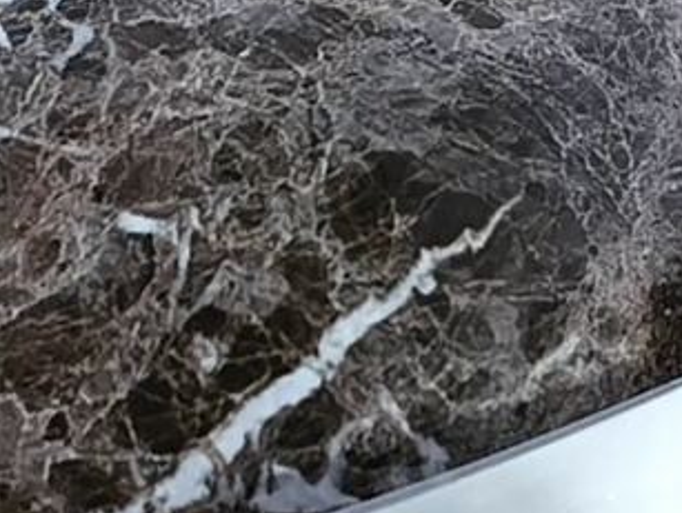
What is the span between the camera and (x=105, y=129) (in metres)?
0.14

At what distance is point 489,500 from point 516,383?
0.126 feet

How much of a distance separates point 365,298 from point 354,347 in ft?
0.03

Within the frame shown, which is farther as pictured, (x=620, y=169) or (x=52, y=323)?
(x=620, y=169)

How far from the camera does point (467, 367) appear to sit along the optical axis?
0.15m

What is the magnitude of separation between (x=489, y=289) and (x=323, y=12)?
73 millimetres

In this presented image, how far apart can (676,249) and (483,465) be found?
0.335 feet

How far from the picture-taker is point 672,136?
0.21 m

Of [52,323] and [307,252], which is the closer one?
[52,323]

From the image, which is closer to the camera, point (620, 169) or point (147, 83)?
point (147, 83)

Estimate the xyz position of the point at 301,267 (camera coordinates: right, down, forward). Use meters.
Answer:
(-0.008, 0.002, 0.145)

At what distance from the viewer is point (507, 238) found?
16.9 centimetres

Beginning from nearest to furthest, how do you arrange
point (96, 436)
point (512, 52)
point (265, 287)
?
point (96, 436) < point (265, 287) < point (512, 52)

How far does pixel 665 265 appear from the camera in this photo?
19.0 cm

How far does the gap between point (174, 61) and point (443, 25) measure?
0.07 meters

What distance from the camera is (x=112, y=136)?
13.8 centimetres

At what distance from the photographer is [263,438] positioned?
13.1 centimetres

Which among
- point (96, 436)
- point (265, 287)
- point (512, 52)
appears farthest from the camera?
point (512, 52)

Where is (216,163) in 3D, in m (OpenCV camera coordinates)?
(-0.024, -0.018, 0.145)

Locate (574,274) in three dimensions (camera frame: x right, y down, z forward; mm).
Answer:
(55, 4, 174)

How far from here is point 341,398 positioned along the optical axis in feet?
0.46

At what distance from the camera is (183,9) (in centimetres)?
15.4

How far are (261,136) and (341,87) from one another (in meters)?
0.02
